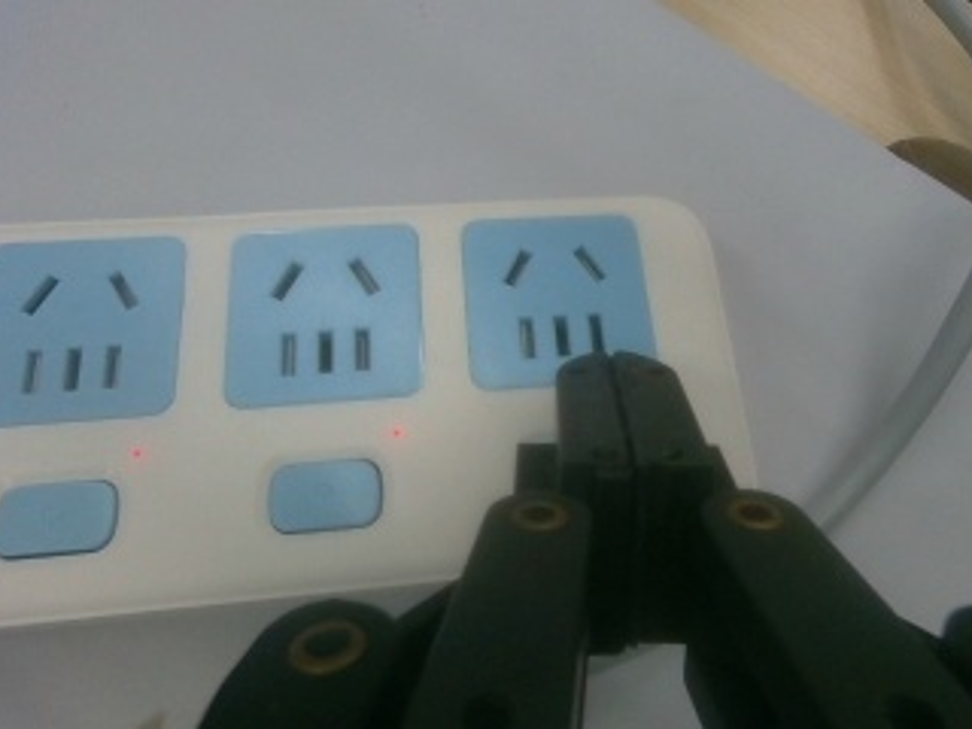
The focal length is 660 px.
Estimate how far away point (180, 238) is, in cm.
12.2
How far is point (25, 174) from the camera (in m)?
0.156
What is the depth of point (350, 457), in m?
0.112
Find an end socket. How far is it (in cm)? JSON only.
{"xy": [560, 302], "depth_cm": 12.4}
